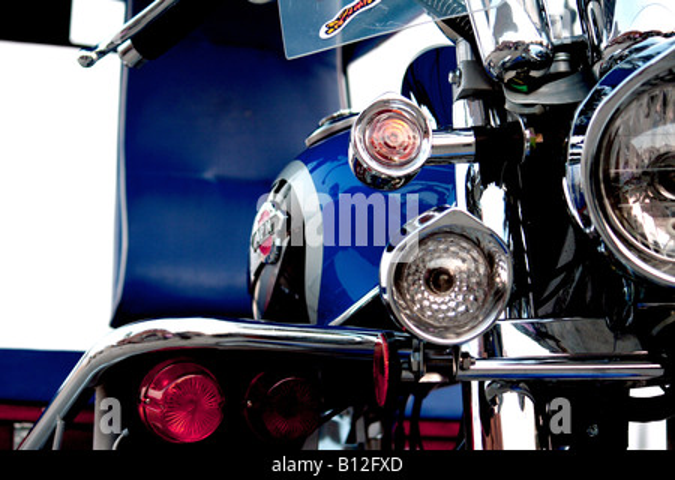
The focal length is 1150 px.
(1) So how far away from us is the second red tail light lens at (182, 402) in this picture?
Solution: about 44.6 inches
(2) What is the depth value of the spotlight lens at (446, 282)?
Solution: about 43.4 inches
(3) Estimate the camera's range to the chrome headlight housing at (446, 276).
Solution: about 43.4 inches
